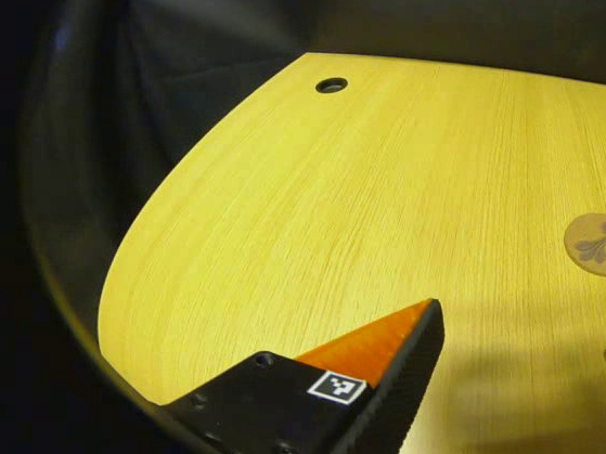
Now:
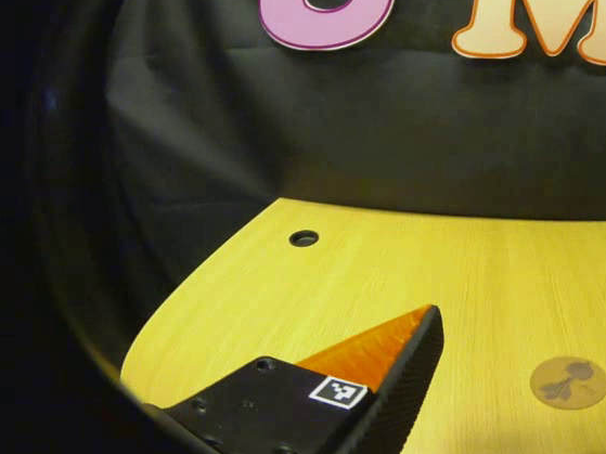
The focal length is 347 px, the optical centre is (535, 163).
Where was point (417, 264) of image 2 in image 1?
[453, 111]
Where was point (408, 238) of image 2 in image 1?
[443, 88]
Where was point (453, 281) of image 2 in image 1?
[486, 131]
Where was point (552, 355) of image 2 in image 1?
[587, 211]
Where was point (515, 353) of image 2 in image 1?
[551, 198]
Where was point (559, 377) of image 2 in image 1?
[594, 236]
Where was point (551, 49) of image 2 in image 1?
out of view
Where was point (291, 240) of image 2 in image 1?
[315, 90]
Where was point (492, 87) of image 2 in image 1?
out of view
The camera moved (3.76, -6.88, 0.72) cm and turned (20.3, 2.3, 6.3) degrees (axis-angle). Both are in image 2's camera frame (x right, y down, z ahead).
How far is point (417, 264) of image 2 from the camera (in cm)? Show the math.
Match in image 1: (453, 111)
Lens distortion: too large to triangulate
Estimated depth: about 47.6 cm
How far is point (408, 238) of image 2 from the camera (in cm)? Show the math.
Match in image 1: (443, 88)
Lens distortion: too large to triangulate
Estimated depth: about 54.2 cm
